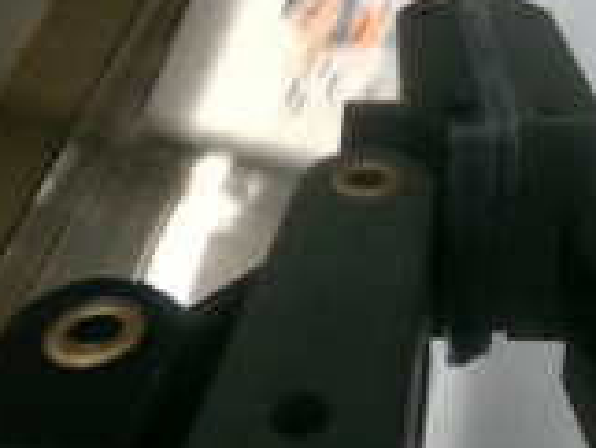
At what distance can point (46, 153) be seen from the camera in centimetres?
17.6

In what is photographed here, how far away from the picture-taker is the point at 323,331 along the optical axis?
6.1cm

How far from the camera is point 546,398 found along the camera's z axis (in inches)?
6.27

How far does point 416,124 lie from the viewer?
0.290 feet

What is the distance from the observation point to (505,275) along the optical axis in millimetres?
85

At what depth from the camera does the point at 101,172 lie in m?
0.182

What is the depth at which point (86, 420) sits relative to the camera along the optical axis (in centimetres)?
5.6

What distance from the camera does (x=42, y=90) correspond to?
0.576 ft

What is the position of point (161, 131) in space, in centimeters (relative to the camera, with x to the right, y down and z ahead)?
(-3.0, -2.1, 18.6)

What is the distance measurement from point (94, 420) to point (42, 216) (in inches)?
4.92

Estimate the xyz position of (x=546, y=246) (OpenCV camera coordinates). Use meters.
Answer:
(0.027, 0.002, 0.084)

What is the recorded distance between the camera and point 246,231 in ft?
0.571

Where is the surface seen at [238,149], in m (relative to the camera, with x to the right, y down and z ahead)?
(-0.012, -0.017, 0.182)
